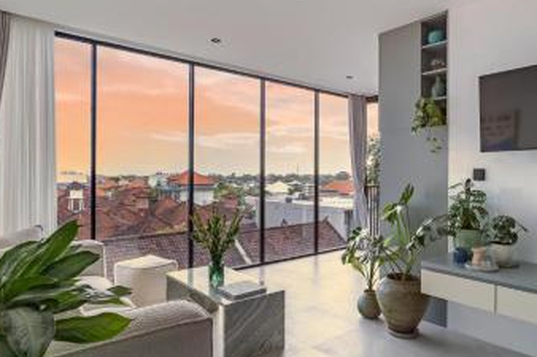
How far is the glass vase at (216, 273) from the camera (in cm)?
285.7
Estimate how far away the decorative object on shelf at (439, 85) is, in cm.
333.0
